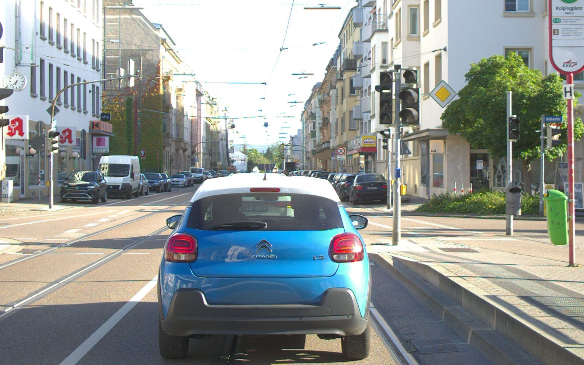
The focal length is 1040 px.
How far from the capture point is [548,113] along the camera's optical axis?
3611cm

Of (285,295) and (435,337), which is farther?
(435,337)

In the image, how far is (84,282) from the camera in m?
14.1

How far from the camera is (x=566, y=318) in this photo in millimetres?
8508

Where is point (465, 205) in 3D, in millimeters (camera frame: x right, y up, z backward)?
(6407, -957, -38142)

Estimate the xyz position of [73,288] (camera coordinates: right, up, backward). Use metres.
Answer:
(-2.80, -1.41, -13.48)

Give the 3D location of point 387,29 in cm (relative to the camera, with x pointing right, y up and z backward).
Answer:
(661, 999, -7041)

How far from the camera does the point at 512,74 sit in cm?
3752

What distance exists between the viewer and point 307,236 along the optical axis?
25.6 feet

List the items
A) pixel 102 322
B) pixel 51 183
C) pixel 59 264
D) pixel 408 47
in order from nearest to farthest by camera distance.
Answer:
pixel 102 322
pixel 59 264
pixel 51 183
pixel 408 47

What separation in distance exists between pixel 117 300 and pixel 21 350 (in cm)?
320

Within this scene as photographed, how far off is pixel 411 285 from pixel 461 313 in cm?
336

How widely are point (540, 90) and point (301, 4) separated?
1389cm

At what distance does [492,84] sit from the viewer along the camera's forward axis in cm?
3877

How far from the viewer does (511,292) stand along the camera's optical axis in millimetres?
10324

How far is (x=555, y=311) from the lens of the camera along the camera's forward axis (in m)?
8.99

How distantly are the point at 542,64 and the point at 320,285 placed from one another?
1611 inches

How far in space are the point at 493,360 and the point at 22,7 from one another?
43864 millimetres

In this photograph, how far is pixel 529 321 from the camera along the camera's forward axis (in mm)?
8366

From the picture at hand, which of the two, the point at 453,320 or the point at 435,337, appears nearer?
the point at 435,337

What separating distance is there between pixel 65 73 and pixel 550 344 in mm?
53591

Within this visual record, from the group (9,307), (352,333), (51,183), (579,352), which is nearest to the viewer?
(579,352)

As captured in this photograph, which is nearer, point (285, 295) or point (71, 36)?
point (285, 295)
